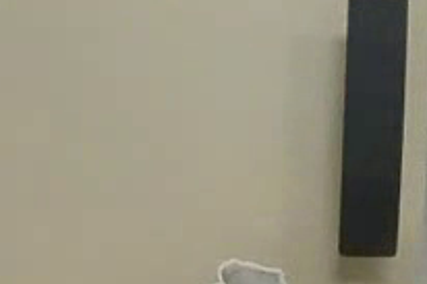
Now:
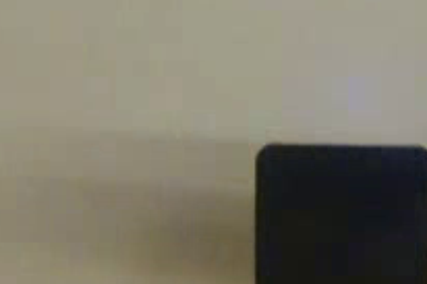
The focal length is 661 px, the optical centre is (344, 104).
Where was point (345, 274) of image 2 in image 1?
[375, 42]
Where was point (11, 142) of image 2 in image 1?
[233, 5]
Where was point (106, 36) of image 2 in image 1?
out of view
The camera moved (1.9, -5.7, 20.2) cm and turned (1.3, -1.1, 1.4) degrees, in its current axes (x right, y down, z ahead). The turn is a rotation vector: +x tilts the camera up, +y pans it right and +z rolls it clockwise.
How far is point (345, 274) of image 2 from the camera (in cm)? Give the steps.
Same point in image 1: (375, 42)
Lens distortion: too large to triangulate
Estimated depth ~ 10.3 cm
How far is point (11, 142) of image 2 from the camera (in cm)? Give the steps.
Same point in image 1: (233, 5)
Lens distortion: too large to triangulate
Estimated depth ~ 12.7 cm
